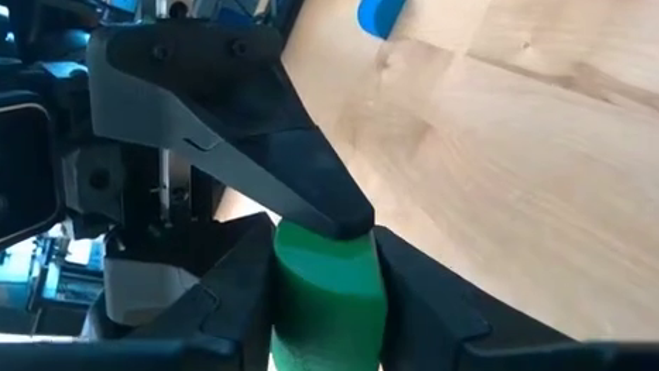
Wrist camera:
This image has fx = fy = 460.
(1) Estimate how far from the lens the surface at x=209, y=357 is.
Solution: 4 centimetres
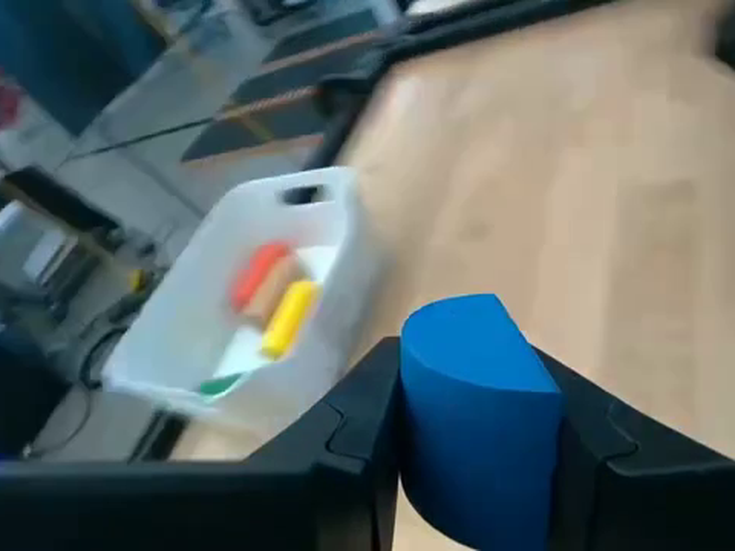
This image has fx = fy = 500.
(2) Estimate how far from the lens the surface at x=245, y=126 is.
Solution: 317 centimetres
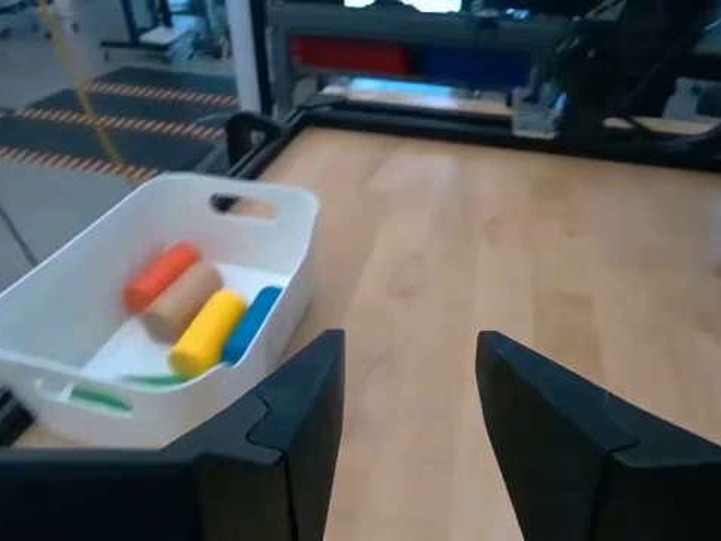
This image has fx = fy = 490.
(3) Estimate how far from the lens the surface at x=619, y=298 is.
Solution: 40 centimetres
